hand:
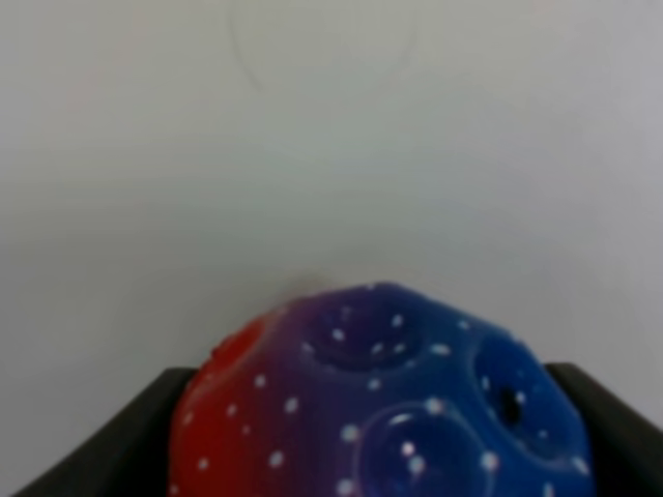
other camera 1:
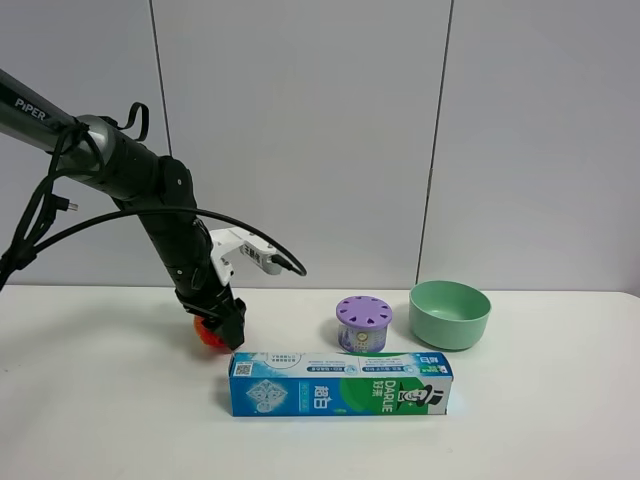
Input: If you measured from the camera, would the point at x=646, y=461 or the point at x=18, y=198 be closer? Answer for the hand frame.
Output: the point at x=646, y=461
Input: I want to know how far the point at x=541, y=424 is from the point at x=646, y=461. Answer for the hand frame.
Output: roughly 0.014m
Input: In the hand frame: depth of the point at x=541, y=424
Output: roughly 0.091m
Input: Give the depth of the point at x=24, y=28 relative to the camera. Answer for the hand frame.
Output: roughly 0.136m
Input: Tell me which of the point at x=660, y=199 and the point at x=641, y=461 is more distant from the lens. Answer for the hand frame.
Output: the point at x=660, y=199
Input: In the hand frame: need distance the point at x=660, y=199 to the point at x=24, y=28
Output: roughly 0.137m
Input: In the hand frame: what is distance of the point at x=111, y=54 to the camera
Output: roughly 0.135m
